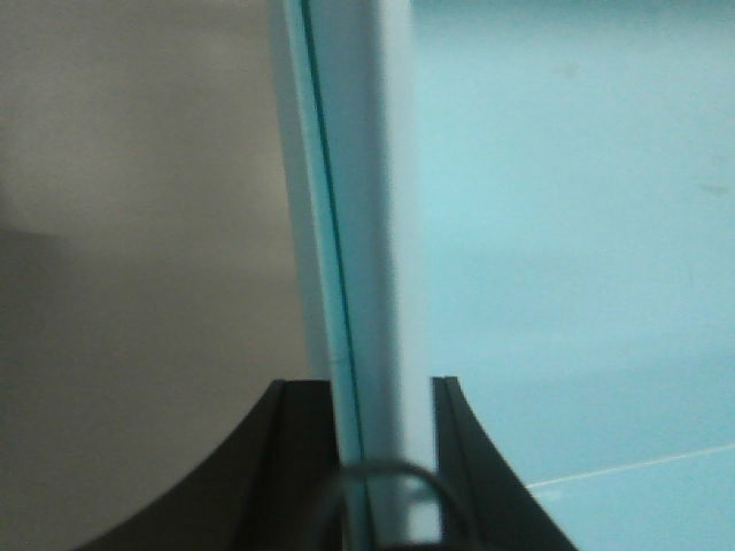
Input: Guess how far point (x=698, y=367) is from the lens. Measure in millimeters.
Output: About 217 mm
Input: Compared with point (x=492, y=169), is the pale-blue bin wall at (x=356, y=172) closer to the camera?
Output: Yes
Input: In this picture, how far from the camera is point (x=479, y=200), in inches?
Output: About 7.7 in
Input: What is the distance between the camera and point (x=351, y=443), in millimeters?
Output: About 83 mm
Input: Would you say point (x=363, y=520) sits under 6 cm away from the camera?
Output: No
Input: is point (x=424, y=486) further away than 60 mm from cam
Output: Yes
